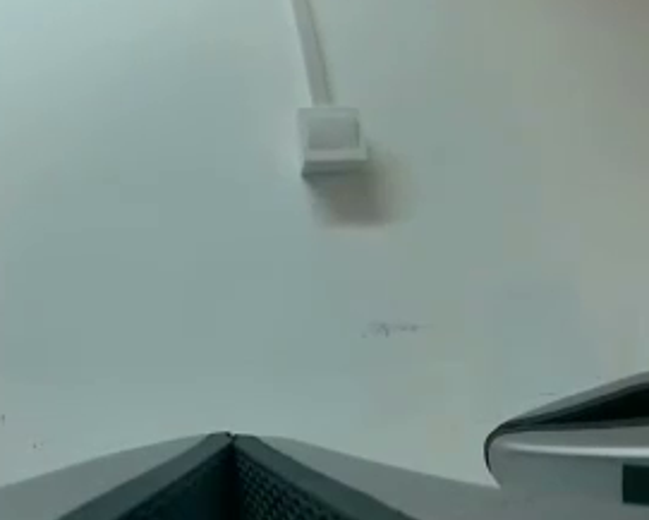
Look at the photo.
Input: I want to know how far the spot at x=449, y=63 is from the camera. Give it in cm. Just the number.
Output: 58.6
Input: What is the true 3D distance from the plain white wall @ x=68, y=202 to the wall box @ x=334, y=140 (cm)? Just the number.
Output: 39.3
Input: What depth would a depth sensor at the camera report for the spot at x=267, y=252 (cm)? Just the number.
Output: 48.2
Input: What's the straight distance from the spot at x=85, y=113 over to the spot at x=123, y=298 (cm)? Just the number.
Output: 30.3
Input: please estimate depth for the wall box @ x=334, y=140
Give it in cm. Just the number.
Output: 47.8
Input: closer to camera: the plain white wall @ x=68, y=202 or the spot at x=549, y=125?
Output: plain white wall @ x=68, y=202
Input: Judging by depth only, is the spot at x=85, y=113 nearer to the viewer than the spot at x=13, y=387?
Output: No
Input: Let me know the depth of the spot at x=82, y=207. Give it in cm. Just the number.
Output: 44.0
